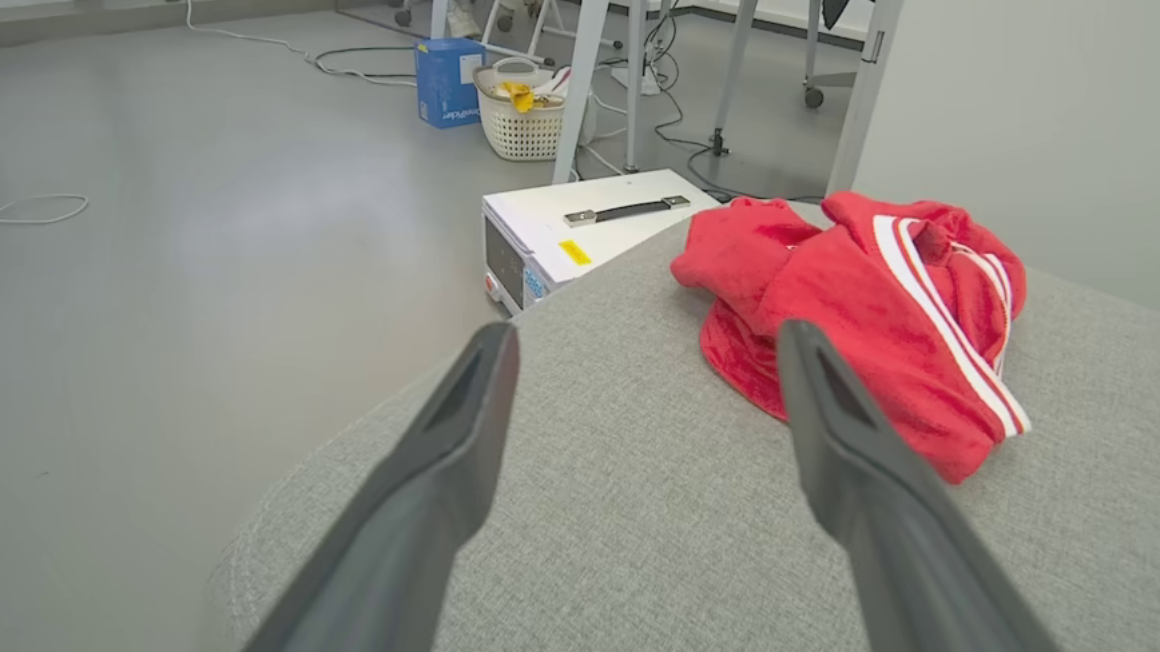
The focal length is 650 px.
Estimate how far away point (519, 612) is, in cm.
21.2
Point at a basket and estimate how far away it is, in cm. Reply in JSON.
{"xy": [524, 134], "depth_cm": 129.9}
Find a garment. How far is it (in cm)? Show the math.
Pixel: (905, 281)
Opposite edges: (687, 243), (1001, 363)
Apparent span = √((1001 - 687)² + (363 - 243)²) = 336 px
Physical span ≈ 15.7 cm
Depth = focal length · physical span / apparent span = 650 · 15.7 / 336 = 30.4 cm
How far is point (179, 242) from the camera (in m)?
1.06
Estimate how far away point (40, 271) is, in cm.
96.0
